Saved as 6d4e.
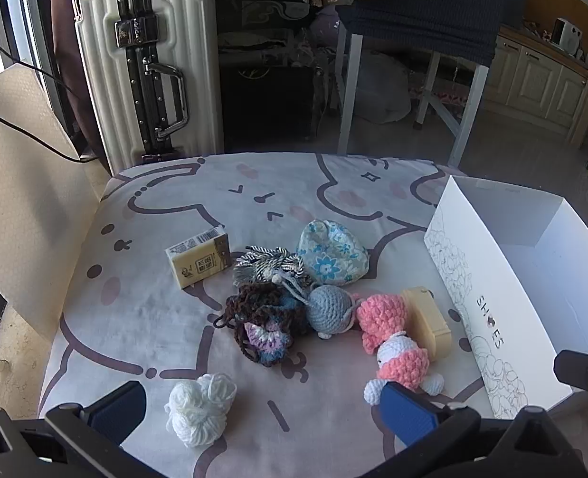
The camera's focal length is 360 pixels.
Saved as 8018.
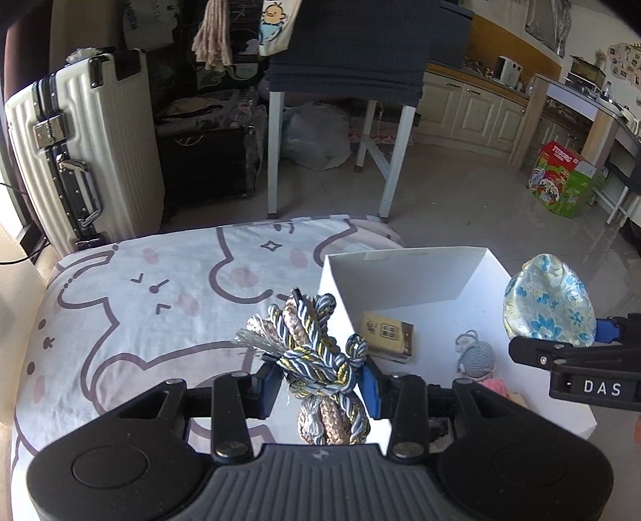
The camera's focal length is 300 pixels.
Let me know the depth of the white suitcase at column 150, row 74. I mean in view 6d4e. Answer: The white suitcase at column 150, row 74 sits 527 mm from the camera.
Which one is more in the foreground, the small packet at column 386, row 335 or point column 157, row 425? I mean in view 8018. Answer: Between the small packet at column 386, row 335 and point column 157, row 425, the one more in the foreground is point column 157, row 425.
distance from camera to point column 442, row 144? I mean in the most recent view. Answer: The camera sees point column 442, row 144 at a depth of 1541 mm.
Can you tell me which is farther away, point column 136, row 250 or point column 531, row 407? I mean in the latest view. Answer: As for point column 136, row 250 and point column 531, row 407, the farther away is point column 136, row 250.
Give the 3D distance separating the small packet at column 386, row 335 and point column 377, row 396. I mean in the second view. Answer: The vector from the small packet at column 386, row 335 to point column 377, row 396 has a length of 283 mm.
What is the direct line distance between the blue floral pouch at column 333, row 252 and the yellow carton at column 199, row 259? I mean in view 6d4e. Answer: The actual distance between the blue floral pouch at column 333, row 252 and the yellow carton at column 199, row 259 is close to 165 mm.
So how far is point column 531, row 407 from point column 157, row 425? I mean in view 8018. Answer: The real-world distance between point column 531, row 407 and point column 157, row 425 is approximately 446 mm.
